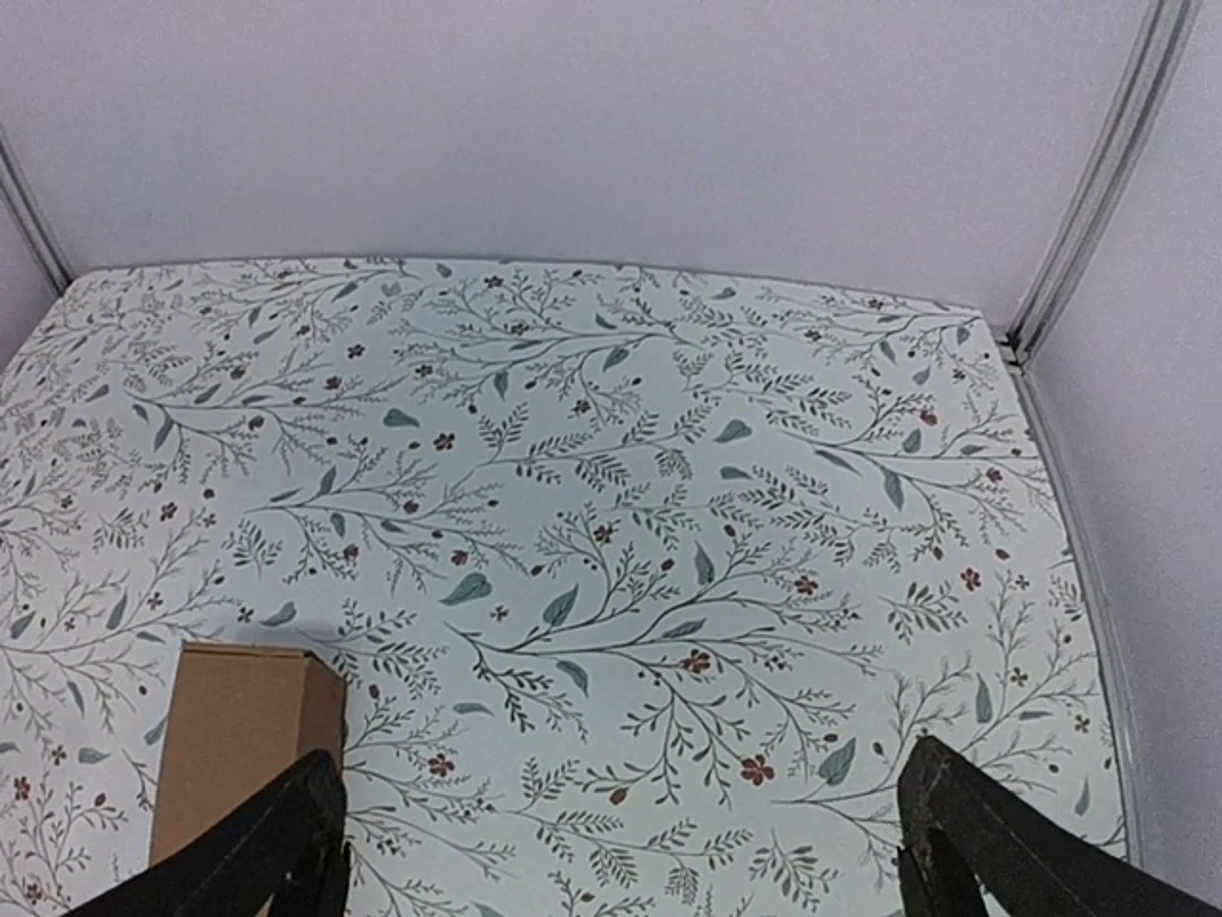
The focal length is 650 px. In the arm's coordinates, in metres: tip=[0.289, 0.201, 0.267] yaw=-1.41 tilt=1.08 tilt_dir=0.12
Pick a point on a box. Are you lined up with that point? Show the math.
Box: pixel (252, 707)
Spot straight below the gripper: (592, 855)
Offset right in the picture ≈ -0.185 m
Offset up in the picture ≈ 0.061 m
Picture right, in the arm's axes = (cos(yaw), sin(yaw)) = (cos(-1.41), sin(-1.41)) = (0.160, -0.987)
Picture up, in the arm's axes = (-sin(yaw), cos(yaw)) = (0.987, 0.160)
Move = offset right × picture right + offset up × picture up = -0.185 × (0.160, -0.987) + 0.061 × (0.987, 0.160) = (0.031, 0.192) m
Target = tip + move = (0.289, 0.201) + (0.031, 0.192) = (0.320, 0.393) m
Distance to move = √(0.031² + 0.192²) = 0.194 m
Lined up (within 0.02 m)? 0.194 ≥ 0.02, so no
